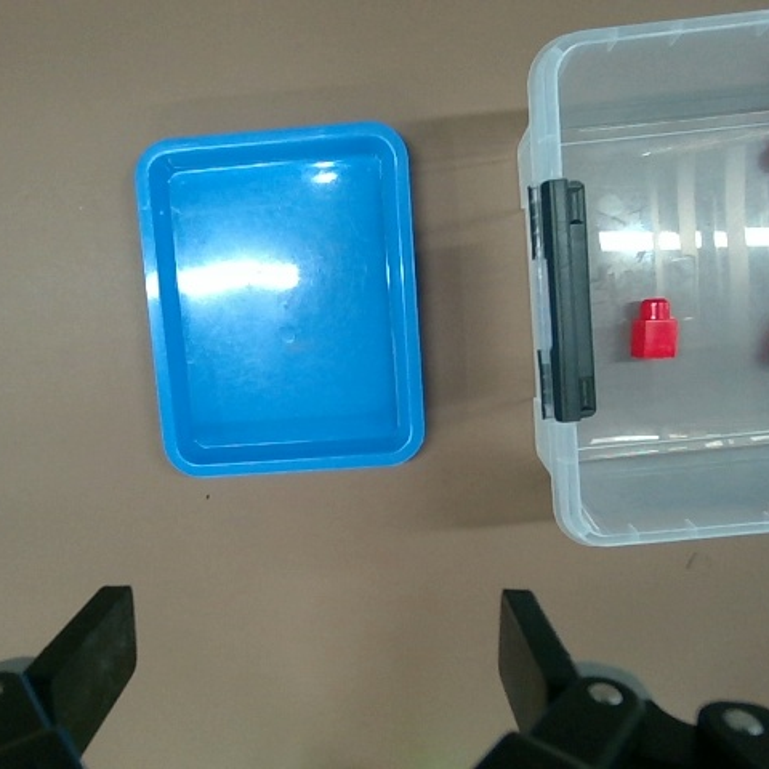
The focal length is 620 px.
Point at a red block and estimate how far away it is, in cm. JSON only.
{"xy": [652, 329], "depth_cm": 59.2}
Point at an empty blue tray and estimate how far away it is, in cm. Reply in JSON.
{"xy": [282, 305], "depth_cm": 63.6}
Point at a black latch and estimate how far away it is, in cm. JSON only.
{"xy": [563, 295], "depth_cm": 45.3}
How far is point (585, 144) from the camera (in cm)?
60.7
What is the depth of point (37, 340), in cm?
64.6
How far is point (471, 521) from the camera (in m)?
0.658
